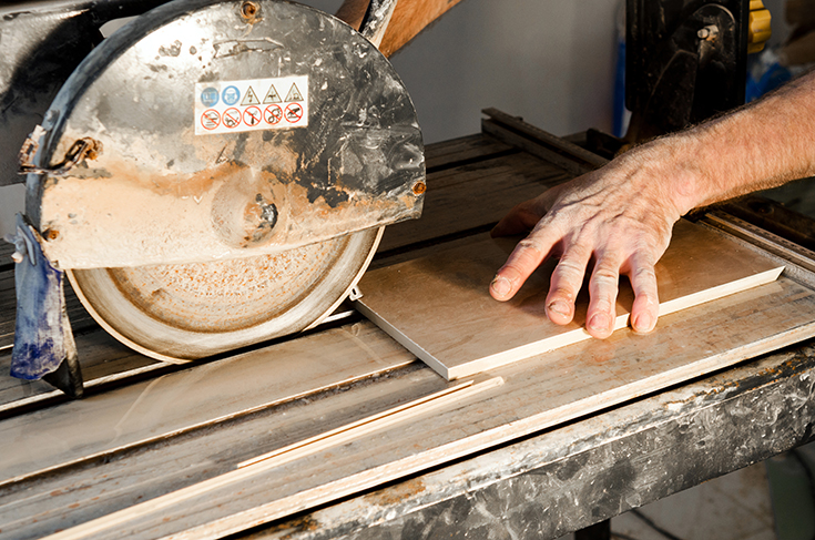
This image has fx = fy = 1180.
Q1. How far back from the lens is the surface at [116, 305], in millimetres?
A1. 1073 millimetres

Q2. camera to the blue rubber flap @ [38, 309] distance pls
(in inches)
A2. 40.7 inches

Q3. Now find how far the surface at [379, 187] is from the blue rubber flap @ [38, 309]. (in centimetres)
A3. 32.8 centimetres

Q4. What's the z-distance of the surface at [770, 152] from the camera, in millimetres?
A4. 1281 millimetres

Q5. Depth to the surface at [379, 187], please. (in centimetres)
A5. 111.6 centimetres

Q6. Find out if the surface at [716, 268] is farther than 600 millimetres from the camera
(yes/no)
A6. yes

